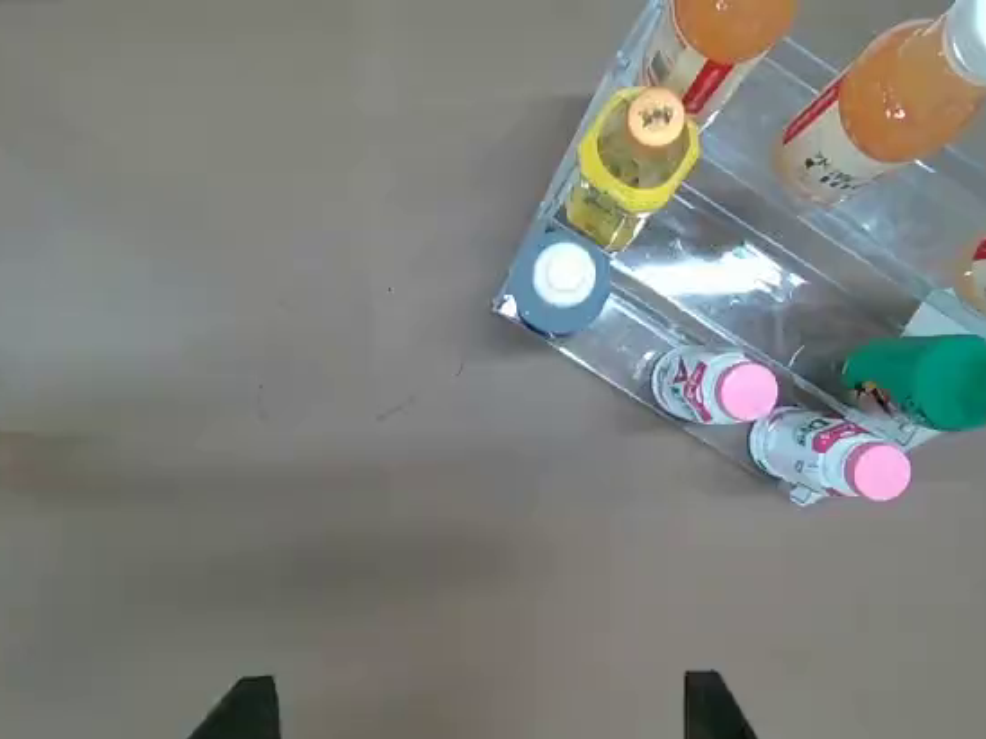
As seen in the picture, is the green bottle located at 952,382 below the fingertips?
Nope.
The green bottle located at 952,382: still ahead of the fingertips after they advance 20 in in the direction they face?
nope
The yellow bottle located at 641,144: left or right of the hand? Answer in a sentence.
Compared with the jaws, the yellow bottle located at 641,144 is off to the right.
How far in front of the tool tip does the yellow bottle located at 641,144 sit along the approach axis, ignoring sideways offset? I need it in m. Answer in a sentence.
Depth-wise, along the approach, the yellow bottle located at 641,144 lies in front of the fingers by 0.211 m.
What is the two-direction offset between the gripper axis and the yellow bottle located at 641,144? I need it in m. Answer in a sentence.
The in-plane displacement from the gripper axis to the yellow bottle located at 641,144 amounts to 0.065 m to the right and 0.175 m up.
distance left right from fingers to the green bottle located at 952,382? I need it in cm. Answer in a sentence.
The lateral shift required before the jaws line up with the green bottle located at 952,382 is 27.6 cm to the right.
